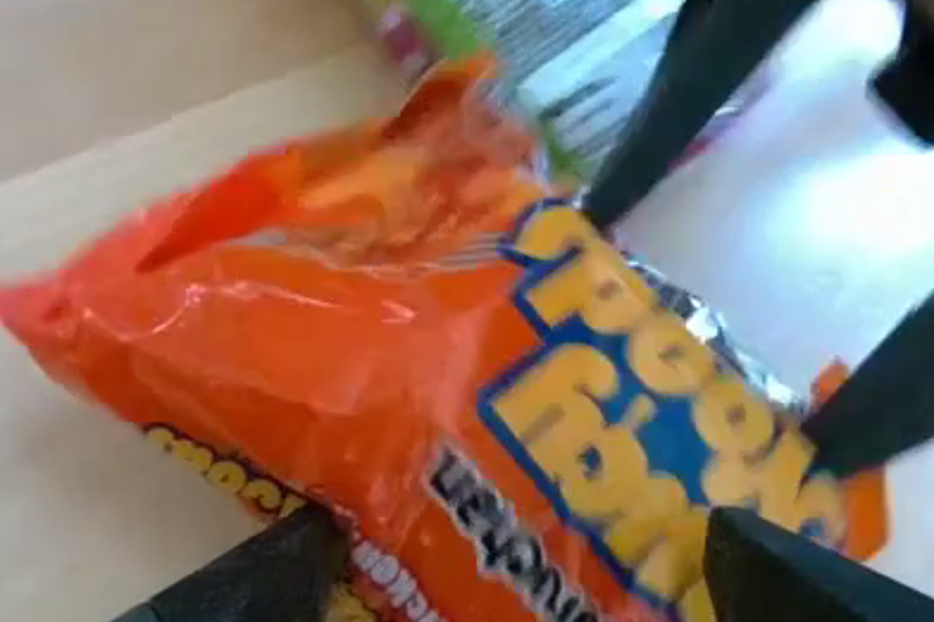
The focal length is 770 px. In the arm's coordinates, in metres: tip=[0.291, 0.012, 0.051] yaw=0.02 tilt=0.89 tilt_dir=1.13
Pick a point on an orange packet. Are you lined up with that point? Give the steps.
Orange packet: at (439, 418)
Where the gripper would land, going straight down: (516, 535)
Gap right in the image: about -0.014 m
Gap up in the image: about 0.015 m
Image right, in the arm's axes = (cos(yaw), sin(yaw)) = (cos(0.02), sin(0.02)) = (1.000, 0.020)
Image up, in the arm's axes = (-sin(yaw), cos(yaw)) = (-0.020, 1.000)
Move = gap right * image right + gap up * image up = -0.014 * (1.000, 0.020) + 0.015 * (-0.020, 1.000) = (-0.014, 0.015) m
Goal = tip + move = (0.291, 0.012) + (-0.014, 0.015) = (0.277, 0.027) m
Length of the move = sqrt((-0.014)^2 + 0.015^2) = 0.021 m
Lined up (within 0.02 m)? 0.021 >= 0.02, so no
